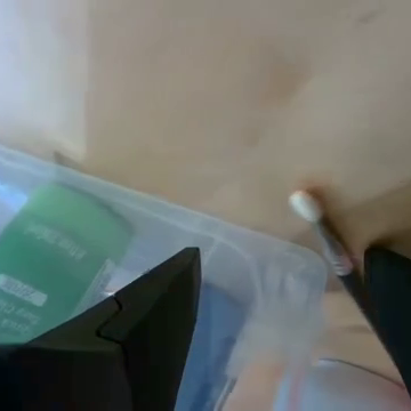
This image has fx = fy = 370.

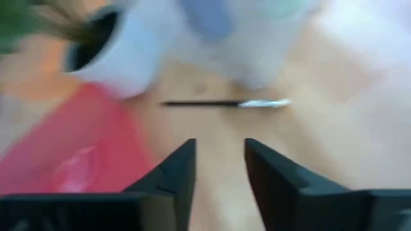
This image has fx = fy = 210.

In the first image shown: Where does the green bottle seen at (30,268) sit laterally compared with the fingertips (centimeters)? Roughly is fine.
It comes to 10 centimetres left.
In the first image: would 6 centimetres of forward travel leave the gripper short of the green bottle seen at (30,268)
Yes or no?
No.
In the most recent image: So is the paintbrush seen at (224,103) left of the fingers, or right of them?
The answer is right.
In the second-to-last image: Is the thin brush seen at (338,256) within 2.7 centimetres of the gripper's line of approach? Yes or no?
Yes.
